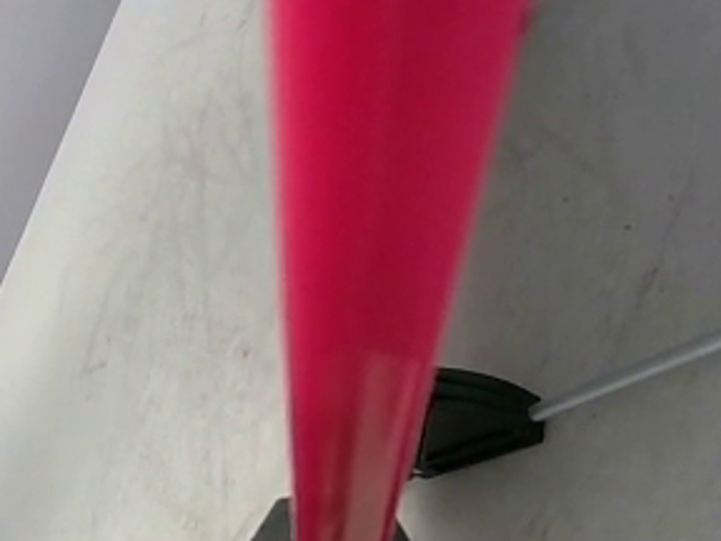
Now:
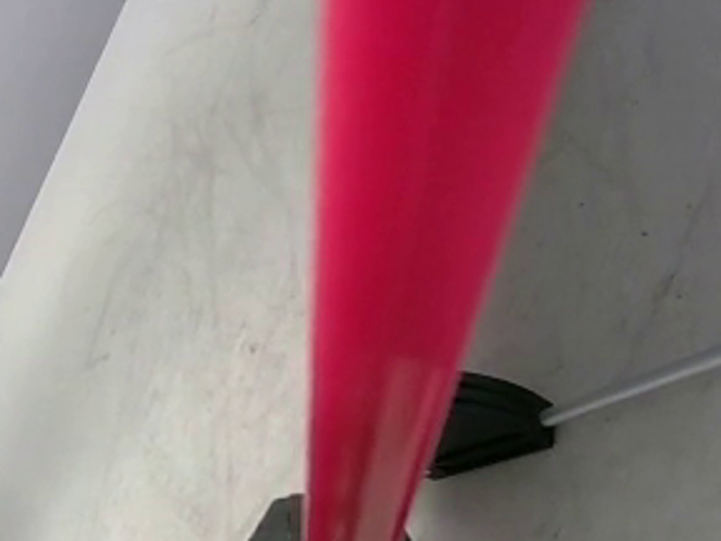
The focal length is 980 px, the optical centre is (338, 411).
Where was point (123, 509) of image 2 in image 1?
[121, 517]
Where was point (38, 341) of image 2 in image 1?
[37, 351]
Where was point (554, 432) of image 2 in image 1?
[543, 427]
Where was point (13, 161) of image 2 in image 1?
[10, 172]
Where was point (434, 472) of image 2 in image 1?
[424, 471]
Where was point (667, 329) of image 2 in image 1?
[651, 322]
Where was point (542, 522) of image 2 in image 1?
[530, 520]
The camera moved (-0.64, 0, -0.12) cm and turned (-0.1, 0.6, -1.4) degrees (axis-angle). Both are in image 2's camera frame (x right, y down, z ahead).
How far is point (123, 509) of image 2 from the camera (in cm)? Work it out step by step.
In image 1: (121, 517)
Lens distortion: small
Corrected for the turn = (121, 517) rotated by (0.1, -0.6, 1.4) degrees = (108, 510)
Shift in x = 108 - 123 = -15 px
Pixels from centre = 108 - 338 = -230 px
Depth = (focal length × move right - pixels from centre × move ahead) / shift = (980 × (-0.64) - (-230) × (-0.12)) / (-15) = (-627.2 - 27.6) / (-15) = -654.8 / (-15) = 43.7 cm
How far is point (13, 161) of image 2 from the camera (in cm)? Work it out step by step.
In image 1: (10, 172)
Lens distortion: small
Corrected for the turn = (10, 172) rotated by (0.1, -0.6, 1.4) degrees = (4, 161)
Shift in x = 4 - 13 = -9 px, too small to triangulate
Depth by eye ≈ 77.4 cm
